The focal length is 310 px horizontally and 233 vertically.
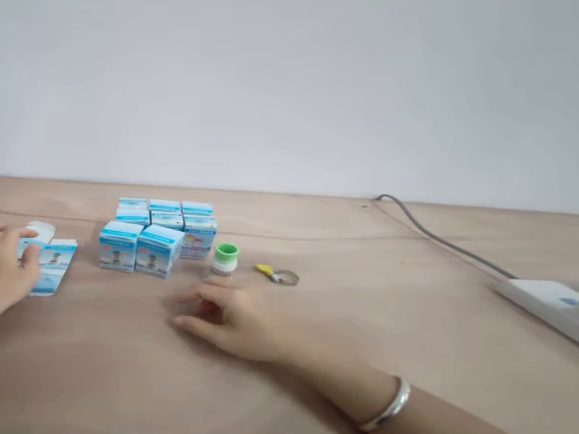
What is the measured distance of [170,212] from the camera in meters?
0.41

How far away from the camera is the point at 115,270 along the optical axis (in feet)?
1.17

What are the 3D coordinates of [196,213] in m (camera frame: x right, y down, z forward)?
(-0.119, -0.006, 0.431)

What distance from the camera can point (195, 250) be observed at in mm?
422

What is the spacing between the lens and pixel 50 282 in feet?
0.93

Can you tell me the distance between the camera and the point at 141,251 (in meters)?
0.35

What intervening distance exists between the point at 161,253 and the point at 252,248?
17.9cm

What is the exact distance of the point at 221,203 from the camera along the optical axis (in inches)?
25.88

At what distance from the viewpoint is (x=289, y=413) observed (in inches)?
11.15

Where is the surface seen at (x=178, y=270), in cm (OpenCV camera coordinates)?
(-13.4, 9.5, 40.1)

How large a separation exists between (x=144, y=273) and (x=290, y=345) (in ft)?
0.63

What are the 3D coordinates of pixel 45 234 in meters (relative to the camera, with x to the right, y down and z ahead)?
(-0.332, 0.038, 0.363)

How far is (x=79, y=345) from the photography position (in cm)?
24.7

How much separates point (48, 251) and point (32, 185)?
301mm

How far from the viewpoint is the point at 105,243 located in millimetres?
323
